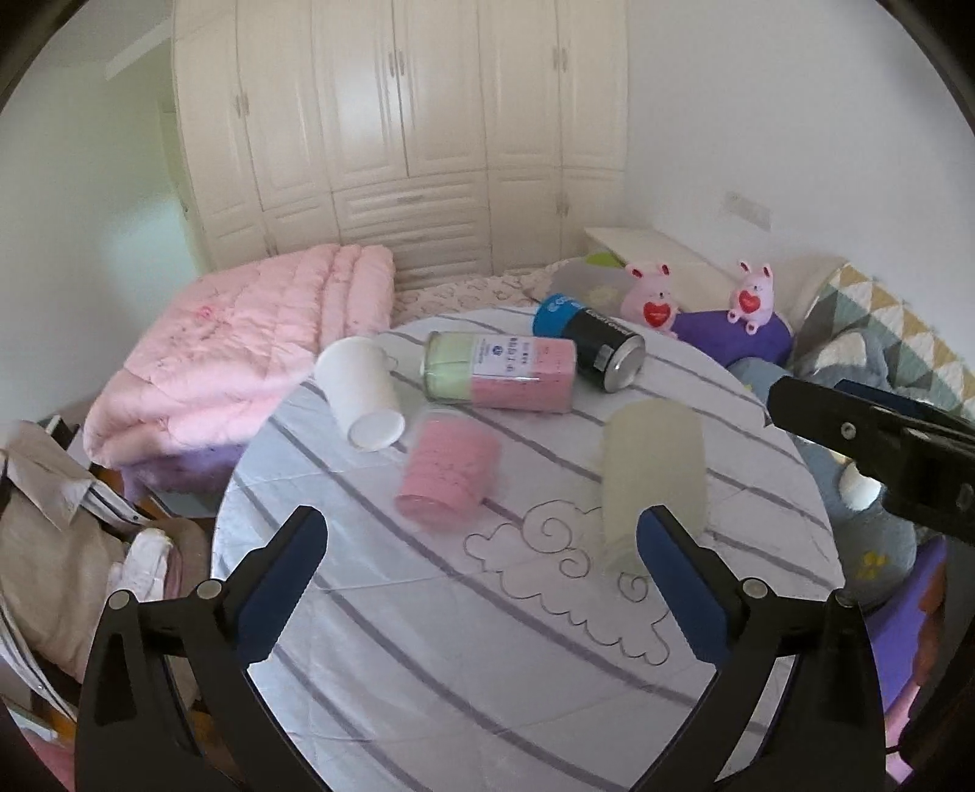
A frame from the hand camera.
Identify the one closer to the camera: the round striped counter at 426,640 or the white cup at 362,393. The round striped counter
will need to grip the white cup at 362,393, how wide is it Roughly 6 cm
Estimate the camera's range to the pink-and-green canister. Roughly 31 cm
Which is at a greater distance from the camera, the pink cup at 448,476 or the dark can? The dark can
